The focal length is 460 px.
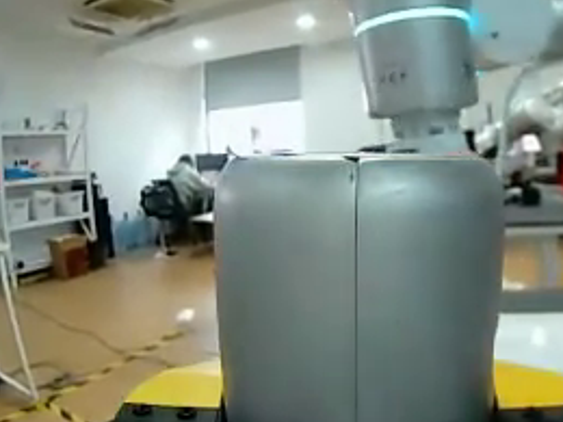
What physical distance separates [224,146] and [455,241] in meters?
5.638

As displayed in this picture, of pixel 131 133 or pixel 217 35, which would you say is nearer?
pixel 217 35

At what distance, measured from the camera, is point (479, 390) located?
0.234 ft

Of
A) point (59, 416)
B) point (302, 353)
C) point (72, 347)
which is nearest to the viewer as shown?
point (302, 353)

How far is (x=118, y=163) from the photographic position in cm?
529.4

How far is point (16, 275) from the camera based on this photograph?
394.9 centimetres

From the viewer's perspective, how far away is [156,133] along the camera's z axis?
222.36 inches

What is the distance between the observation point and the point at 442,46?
0.318 m

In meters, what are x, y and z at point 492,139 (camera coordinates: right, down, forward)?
(0.804, -0.268, 1.609)

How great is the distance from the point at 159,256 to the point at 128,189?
94.2 cm

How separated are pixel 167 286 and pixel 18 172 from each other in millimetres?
1936

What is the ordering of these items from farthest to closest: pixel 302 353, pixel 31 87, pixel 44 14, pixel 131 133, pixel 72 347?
pixel 131 133
pixel 31 87
pixel 44 14
pixel 72 347
pixel 302 353

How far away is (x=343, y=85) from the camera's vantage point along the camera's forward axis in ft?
16.558

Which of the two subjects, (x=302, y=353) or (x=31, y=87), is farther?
(x=31, y=87)

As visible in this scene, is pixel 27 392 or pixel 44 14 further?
pixel 44 14

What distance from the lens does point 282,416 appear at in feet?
0.243

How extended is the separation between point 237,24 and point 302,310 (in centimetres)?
497.7

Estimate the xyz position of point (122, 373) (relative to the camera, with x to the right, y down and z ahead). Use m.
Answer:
(-0.850, 0.844, 2.192)

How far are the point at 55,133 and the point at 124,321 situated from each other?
2605mm

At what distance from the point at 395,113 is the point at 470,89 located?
6.5cm

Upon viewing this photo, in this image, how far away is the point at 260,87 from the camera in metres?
5.382

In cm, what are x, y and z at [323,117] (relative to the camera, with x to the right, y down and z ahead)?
(47.3, -106.2, 516.0)

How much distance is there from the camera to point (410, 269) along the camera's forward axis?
67 mm
